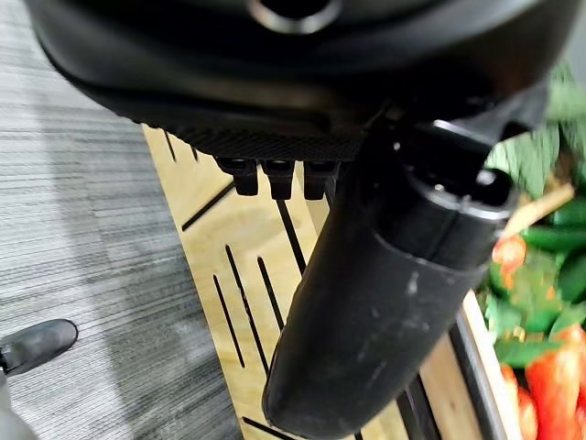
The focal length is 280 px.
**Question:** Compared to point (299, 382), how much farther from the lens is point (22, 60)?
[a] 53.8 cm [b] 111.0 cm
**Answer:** [a] 53.8 cm

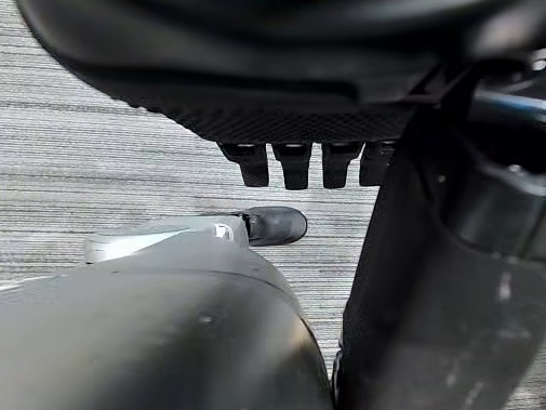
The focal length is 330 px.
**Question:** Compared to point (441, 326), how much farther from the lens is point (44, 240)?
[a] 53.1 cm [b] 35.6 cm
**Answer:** [a] 53.1 cm

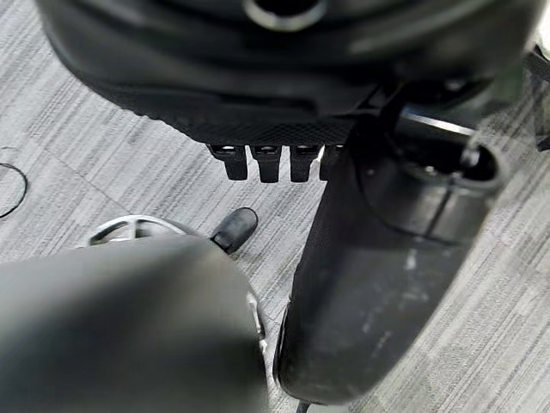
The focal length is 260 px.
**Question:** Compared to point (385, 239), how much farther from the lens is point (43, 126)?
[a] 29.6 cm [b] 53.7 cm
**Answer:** [b] 53.7 cm

